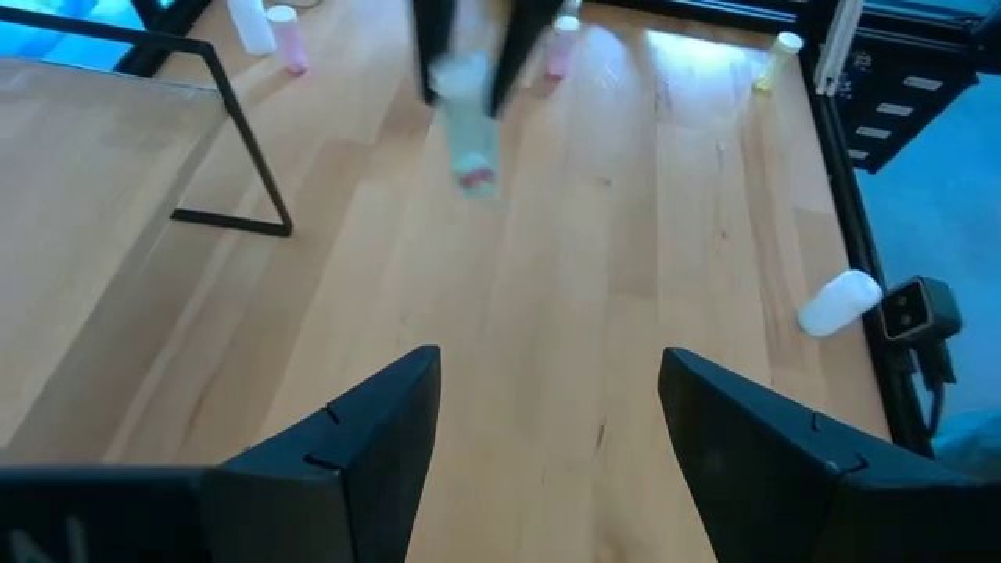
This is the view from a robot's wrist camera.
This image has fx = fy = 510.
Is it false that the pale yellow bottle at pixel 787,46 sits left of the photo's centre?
yes
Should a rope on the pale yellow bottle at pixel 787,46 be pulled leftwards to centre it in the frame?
yes
